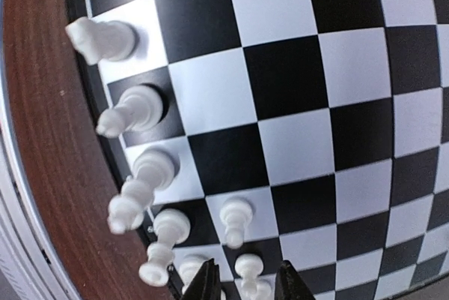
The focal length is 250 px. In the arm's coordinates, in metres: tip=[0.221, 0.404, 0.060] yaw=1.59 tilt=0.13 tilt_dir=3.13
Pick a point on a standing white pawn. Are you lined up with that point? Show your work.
Standing white pawn: at (249, 265)
Going straight down, the gripper lands at: (246, 233)
Gap right in the image ≈ 0.001 m
Gap up in the image ≈ -0.026 m
Image right, in the arm's axes = (cos(yaw), sin(yaw)) = (cos(1.59), sin(1.59)) = (-0.019, 1.000)
Image up, in the arm's axes = (-sin(yaw), cos(yaw)) = (-1.000, -0.019)
Move = gap right * image right + gap up * image up = 0.001 * (-0.019, 1.000) + (-0.026) * (-1.000, -0.019) = (0.026, 0.001) m
Goal = tip + move = (0.221, 0.404) + (0.026, 0.001) = (0.247, 0.405) m
Distance to move = sqrt(0.026^2 + 0.001^2) = 0.026 m
Lined up (within 0.02 m)? 0.026 >= 0.02, so no
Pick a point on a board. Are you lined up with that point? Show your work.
Board: at (359, 107)
Going straight down, the gripper lands at: (246, 233)
Gap right in the image ≈ 0.051 m
Gap up in the image ≈ 0.059 m
Image right, in the arm's axes = (cos(yaw), sin(yaw)) = (cos(1.59), sin(1.59)) = (-0.019, 1.000)
Image up, in the arm's axes = (-sin(yaw), cos(yaw)) = (-1.000, -0.019)
Move = gap right * image right + gap up * image up = 0.051 * (-0.019, 1.000) + 0.059 * (-1.000, -0.019) = (-0.060, 0.050) m
Goal = tip + move = (0.221, 0.404) + (-0.060, 0.050) = (0.161, 0.454) m
Distance to move = sqrt((-0.060)^2 + 0.050^2) = 0.078 m
Lined up (within 0.02 m)? 0.078 >= 0.02, so no
